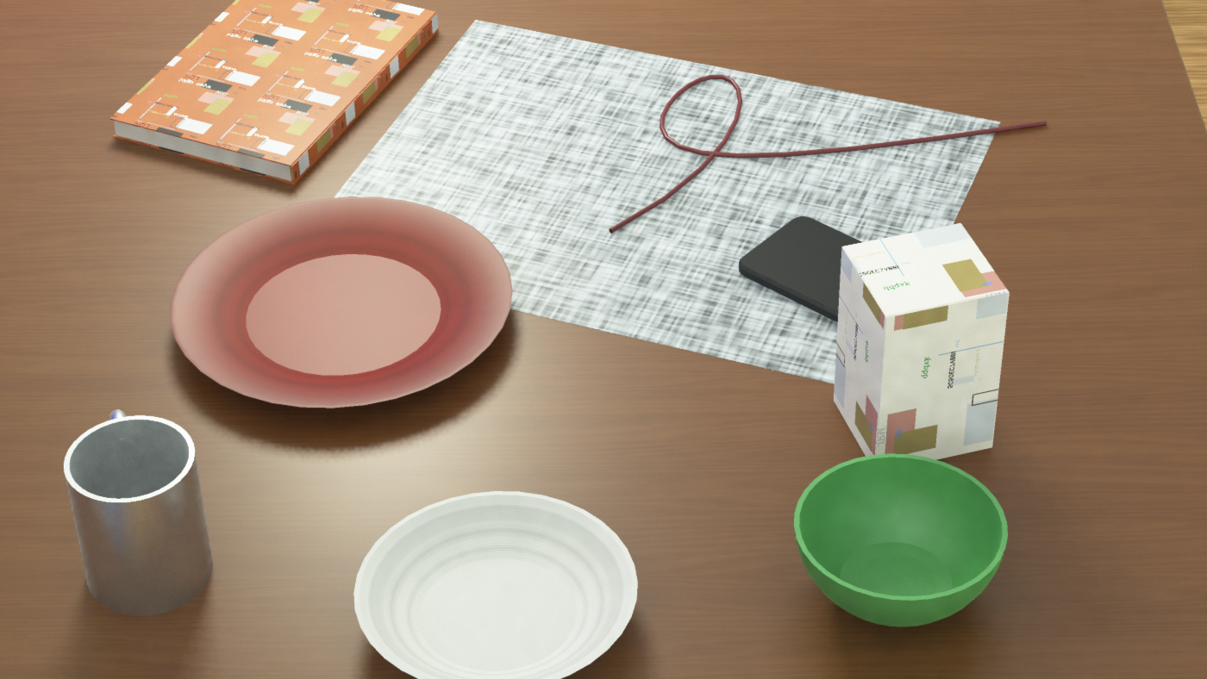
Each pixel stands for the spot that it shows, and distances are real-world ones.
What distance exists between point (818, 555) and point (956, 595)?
9.7 cm

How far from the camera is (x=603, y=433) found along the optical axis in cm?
152.6

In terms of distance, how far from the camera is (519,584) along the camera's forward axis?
1.420m

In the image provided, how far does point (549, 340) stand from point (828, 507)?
254 millimetres

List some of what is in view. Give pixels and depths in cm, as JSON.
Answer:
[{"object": "plate", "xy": [496, 588], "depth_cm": 141.8}, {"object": "box", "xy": [920, 344], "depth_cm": 143.8}]

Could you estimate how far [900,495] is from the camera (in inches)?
56.71

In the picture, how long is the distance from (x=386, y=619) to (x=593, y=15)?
665 mm

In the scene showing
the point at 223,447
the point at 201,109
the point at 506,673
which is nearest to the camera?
the point at 506,673

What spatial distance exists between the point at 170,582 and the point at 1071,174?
2.312 ft

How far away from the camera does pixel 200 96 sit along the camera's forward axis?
179.6 cm

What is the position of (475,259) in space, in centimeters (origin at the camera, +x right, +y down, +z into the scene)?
(-8.5, -5.3, 164.2)

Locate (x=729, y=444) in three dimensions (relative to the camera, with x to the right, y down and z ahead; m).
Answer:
(0.077, 0.064, 1.517)

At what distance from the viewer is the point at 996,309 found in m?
1.439

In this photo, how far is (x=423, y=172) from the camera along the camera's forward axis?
1744 millimetres

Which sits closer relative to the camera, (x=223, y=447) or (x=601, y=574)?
(x=601, y=574)

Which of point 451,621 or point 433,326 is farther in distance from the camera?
point 433,326

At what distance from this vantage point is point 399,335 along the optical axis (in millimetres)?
1597

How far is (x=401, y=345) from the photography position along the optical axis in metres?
1.589
